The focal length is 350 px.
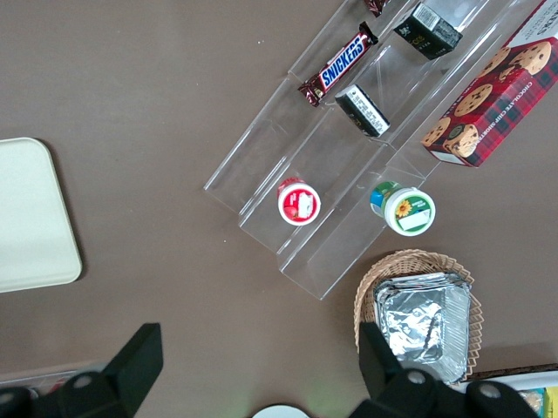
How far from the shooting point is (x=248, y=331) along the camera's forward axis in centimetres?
66.1

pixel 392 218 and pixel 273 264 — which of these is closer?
pixel 392 218

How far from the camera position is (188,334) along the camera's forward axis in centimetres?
65.7

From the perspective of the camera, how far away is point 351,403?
0.714 m

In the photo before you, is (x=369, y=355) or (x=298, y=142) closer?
(x=369, y=355)

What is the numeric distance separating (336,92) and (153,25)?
30.1 cm

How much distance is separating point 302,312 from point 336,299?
0.070 m

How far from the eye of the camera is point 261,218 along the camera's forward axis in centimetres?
60.1

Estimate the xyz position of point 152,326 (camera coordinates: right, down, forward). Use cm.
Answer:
(-5.0, 4.5, 13.2)

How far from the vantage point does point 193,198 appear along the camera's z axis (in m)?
0.600

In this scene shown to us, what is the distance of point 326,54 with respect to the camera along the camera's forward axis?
1.830 feet

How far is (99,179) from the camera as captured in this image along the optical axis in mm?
585

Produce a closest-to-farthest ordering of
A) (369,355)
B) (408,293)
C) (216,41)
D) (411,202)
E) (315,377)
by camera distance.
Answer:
(369,355), (411,202), (216,41), (408,293), (315,377)

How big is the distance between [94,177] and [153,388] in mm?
419

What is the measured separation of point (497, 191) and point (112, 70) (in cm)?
68.6

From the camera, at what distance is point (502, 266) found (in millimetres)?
669

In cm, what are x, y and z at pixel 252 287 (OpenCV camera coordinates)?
(-5.9, 15.2, 64.3)

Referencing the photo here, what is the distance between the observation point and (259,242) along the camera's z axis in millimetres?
627

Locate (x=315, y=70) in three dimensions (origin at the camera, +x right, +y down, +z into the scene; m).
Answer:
(0.050, -0.221, 0.561)

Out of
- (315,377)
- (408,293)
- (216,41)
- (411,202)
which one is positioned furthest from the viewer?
(315,377)

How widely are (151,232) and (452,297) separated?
54.1 centimetres

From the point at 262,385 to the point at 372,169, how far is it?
0.477m

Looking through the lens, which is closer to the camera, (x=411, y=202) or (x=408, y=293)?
(x=411, y=202)
